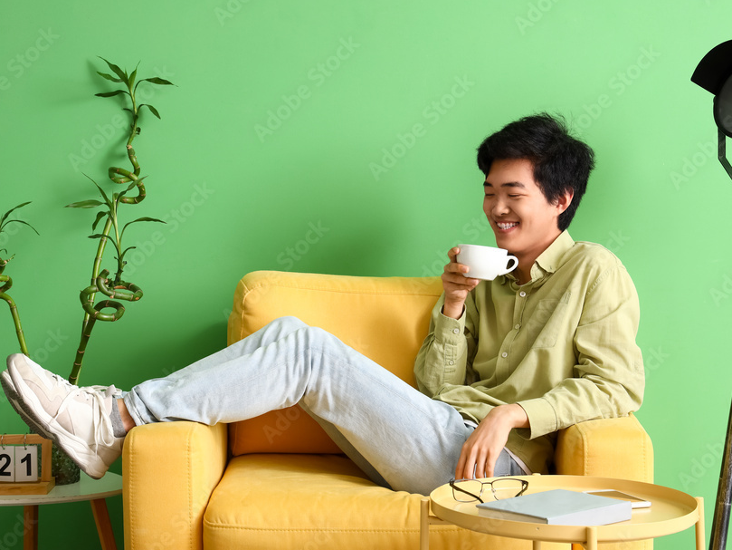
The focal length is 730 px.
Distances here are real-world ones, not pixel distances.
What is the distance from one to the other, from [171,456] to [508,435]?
670 millimetres

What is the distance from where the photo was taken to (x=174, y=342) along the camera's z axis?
7.17ft

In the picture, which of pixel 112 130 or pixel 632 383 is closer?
pixel 632 383

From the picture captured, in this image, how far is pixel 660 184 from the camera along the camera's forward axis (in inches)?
84.5

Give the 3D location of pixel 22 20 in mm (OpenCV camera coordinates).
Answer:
(-1021, -755, 2159)

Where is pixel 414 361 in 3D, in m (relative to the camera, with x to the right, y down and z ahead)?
(0.13, 0.23, 1.93)

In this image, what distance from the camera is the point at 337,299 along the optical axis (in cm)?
195

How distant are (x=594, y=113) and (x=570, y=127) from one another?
84 mm

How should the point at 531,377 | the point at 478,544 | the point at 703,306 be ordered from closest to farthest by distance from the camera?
the point at 478,544 < the point at 531,377 < the point at 703,306

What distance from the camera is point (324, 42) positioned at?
2.18 meters

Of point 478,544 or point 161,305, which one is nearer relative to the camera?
point 478,544

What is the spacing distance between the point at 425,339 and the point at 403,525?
619 millimetres

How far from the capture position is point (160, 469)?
1.41m

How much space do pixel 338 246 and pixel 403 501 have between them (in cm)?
95

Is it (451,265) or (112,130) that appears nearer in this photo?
(451,265)

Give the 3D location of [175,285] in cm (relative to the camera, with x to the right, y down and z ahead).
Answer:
(-57, 3, 218)

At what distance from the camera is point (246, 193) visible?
7.17 ft

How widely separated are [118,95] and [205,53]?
287mm

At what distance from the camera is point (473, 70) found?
2180mm

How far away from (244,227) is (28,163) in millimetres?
666

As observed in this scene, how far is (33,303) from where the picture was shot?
7.10ft

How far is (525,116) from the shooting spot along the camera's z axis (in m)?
2.10

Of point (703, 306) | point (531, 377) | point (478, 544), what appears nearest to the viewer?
point (478, 544)
